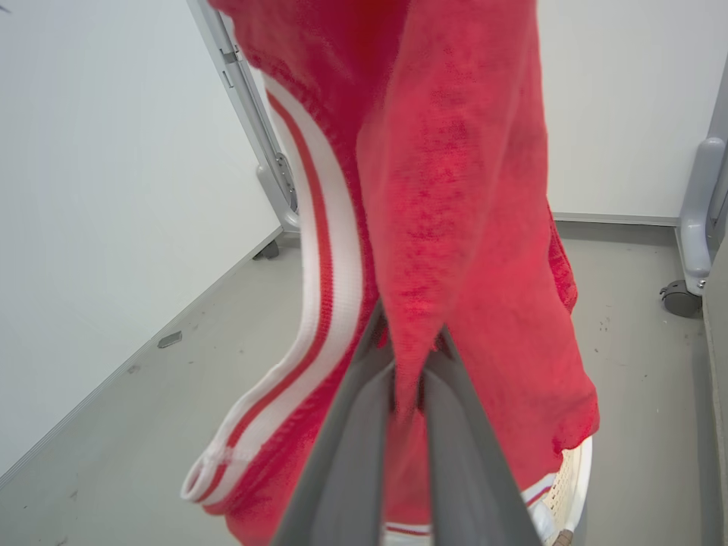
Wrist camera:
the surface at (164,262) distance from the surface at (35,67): 37.8 cm
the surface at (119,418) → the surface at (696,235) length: 115.2 cm
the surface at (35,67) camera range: 57.7 cm
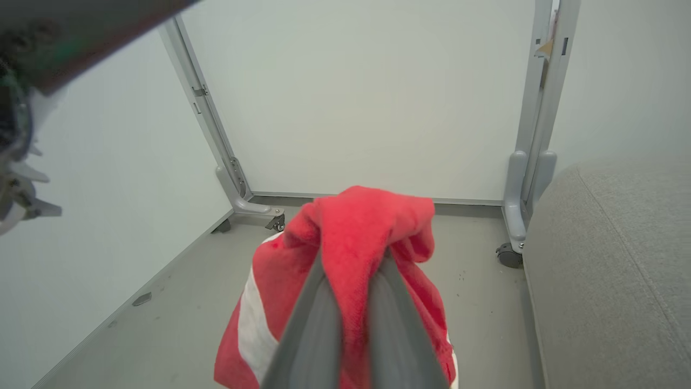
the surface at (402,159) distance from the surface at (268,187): 55.5 cm
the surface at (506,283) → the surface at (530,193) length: 27.1 cm
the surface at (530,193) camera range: 72.6 cm
